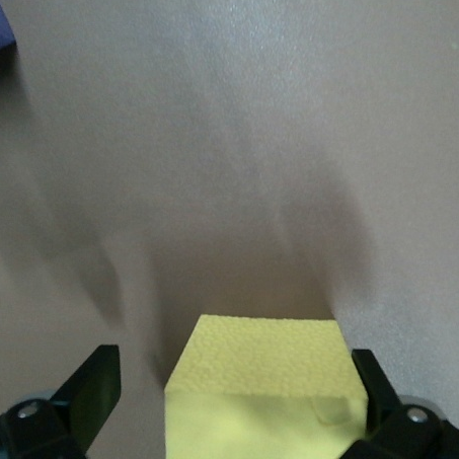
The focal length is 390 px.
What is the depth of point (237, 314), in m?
0.174
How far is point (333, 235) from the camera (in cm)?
16.7
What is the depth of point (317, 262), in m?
0.169
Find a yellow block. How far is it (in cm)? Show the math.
Pixel: (270, 388)
Endpoints: (166, 387), (363, 387)
Size in the image = 363 − 166 = 197 px
Actual size ≈ 6.0 cm
Distance from the camera = focal length × actual size ÷ size in the image = 390 × 6.0 ÷ 197 = 11.9 cm
